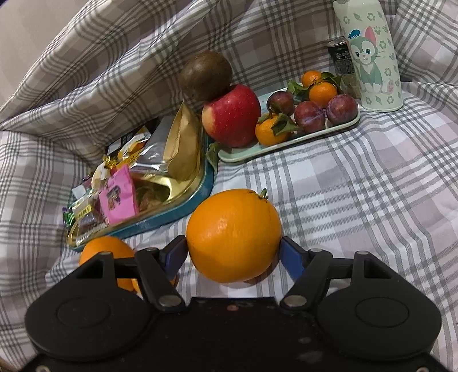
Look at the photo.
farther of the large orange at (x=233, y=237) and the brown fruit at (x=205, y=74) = brown fruit
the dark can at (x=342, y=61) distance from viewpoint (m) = 0.237
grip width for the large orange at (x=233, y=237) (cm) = 6.0
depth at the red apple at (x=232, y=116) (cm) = 23.1
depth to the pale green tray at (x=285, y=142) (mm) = 230
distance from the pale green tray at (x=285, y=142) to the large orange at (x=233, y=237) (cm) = 15.0
